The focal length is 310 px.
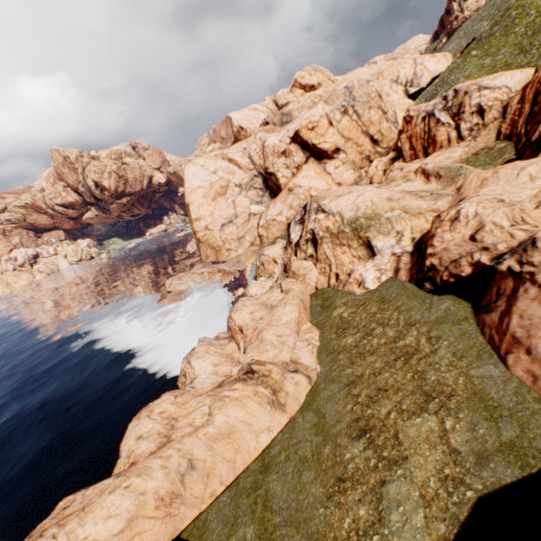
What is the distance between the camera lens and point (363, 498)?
10114mm

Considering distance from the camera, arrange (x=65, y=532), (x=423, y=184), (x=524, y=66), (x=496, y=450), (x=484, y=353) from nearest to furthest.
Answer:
(x=496, y=450) → (x=65, y=532) → (x=484, y=353) → (x=423, y=184) → (x=524, y=66)

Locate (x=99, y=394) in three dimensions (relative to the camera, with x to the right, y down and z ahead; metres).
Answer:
(-14.92, 10.86, 27.09)

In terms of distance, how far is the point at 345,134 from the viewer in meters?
58.0

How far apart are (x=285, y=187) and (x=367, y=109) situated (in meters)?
21.0

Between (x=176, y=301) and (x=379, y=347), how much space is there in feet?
113

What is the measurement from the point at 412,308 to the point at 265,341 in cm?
909

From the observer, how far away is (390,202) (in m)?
24.3

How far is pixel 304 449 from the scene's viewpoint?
13247mm

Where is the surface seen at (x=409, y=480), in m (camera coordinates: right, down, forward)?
(4.59, 6.94, 9.80)

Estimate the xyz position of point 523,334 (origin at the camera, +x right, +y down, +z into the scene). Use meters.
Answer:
(9.55, 2.41, 11.17)

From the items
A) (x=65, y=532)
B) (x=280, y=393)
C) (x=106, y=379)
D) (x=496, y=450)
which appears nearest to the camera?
(x=496, y=450)

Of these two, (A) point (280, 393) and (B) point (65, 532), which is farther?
(A) point (280, 393)

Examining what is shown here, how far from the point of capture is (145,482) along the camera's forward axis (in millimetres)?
10381

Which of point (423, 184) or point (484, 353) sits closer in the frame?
point (484, 353)

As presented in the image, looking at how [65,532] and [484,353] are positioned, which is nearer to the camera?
[65,532]

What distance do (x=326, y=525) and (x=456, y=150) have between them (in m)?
39.3

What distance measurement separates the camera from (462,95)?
1527 inches

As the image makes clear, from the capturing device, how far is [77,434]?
22818mm

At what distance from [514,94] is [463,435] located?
130 feet

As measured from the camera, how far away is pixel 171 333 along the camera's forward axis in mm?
34479

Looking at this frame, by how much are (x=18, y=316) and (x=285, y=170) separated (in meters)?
68.4

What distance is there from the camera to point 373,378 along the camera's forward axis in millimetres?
14596
